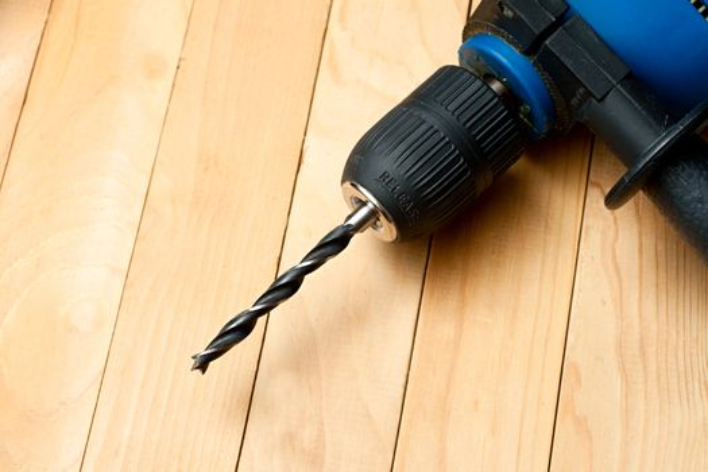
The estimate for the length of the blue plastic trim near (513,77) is 4.0 cm.
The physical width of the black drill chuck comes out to 4.0 cm.
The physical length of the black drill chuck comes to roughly 6.3 cm.
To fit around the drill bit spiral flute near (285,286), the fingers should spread 0.7 cm.
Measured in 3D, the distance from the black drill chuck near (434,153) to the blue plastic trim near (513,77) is 3.8 cm.
